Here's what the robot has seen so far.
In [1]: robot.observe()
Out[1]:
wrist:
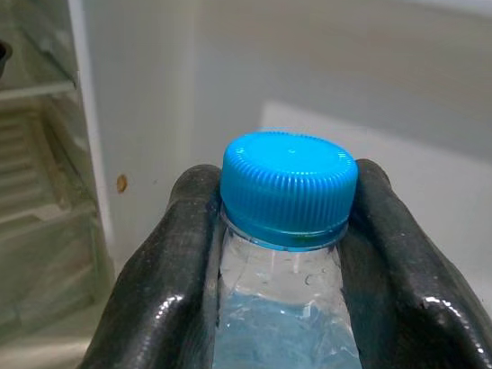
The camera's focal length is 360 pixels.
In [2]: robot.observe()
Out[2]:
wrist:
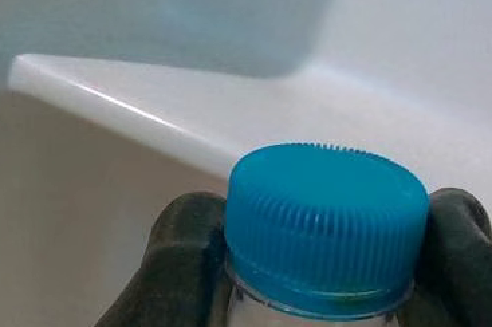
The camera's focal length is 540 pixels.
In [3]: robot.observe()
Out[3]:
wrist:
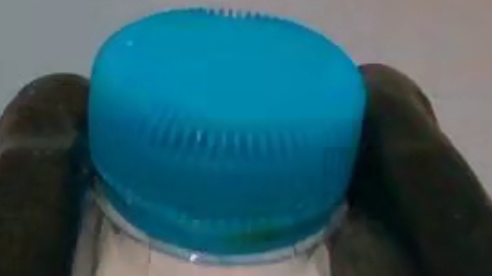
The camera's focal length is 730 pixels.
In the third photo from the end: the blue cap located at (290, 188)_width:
1.1 inches.
